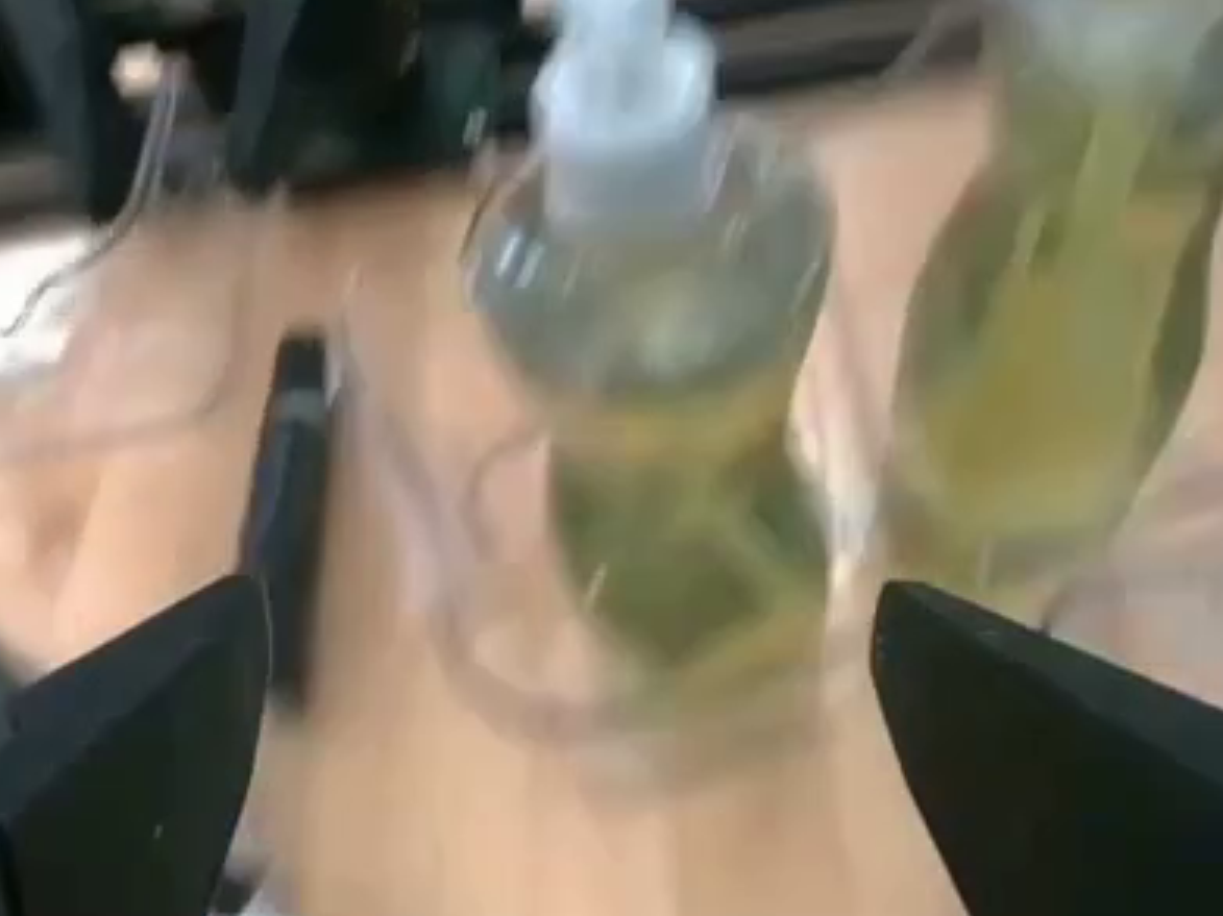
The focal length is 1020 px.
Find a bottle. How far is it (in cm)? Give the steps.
Position in the image: (645, 261)
Endpoints: (503, 354), (827, 249)
Size in pixels = sqrt((827 - 503)^2 + (354 - 249)^2) = 341 px
Actual size: about 6.5 cm
Depth = focal length * actual size / size in pixels = 1020 * 6.5 / 341 = 19.4 cm
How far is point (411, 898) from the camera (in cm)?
32.4
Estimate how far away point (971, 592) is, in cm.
33.1
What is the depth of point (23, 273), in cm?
56.3
